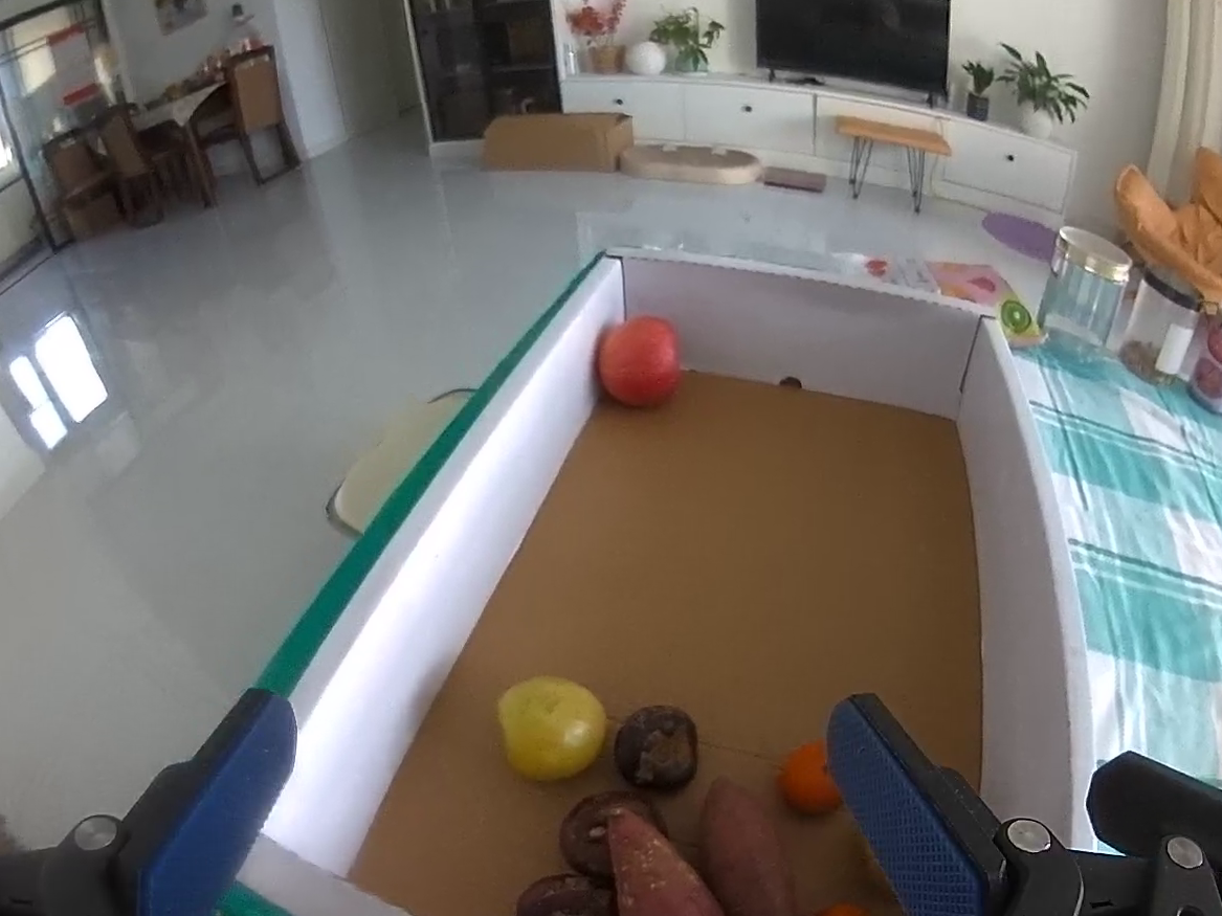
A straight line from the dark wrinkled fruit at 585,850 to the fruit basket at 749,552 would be 20.8 cm long.
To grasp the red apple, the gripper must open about 5.9 cm.
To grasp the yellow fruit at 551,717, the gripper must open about 4.8 cm.
